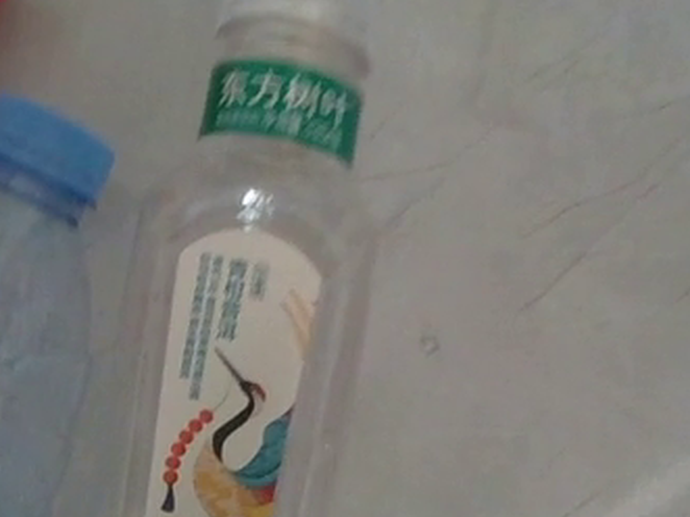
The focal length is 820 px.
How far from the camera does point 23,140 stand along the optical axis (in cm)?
19.6

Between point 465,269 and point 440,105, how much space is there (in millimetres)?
51

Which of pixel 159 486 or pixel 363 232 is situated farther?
pixel 363 232

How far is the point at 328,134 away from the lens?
0.204 meters

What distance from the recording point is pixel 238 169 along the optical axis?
0.648 feet

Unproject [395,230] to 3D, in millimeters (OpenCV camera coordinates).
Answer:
(15, -8, 249)

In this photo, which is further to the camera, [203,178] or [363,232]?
[363,232]

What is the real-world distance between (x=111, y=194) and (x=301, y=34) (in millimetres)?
76

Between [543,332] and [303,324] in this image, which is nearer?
[303,324]

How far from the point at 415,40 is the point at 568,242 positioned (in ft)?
0.255

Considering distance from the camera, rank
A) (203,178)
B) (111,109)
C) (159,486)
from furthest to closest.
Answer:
(111,109), (203,178), (159,486)

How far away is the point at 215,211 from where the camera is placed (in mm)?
192

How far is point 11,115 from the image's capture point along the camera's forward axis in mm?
196

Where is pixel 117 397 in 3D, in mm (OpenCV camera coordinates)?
(-65, 40, 235)

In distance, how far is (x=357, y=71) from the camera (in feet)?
0.697

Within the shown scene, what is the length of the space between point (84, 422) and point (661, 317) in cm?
17.9

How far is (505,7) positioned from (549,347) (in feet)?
0.350

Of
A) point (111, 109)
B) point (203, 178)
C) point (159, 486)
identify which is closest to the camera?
point (159, 486)

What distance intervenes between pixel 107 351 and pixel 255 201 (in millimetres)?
74

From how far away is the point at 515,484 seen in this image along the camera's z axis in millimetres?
243

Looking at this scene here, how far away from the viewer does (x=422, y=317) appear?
247 millimetres

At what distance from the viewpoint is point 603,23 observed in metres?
0.265

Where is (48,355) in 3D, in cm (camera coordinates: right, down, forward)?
(-7.7, 2.5, 21.6)
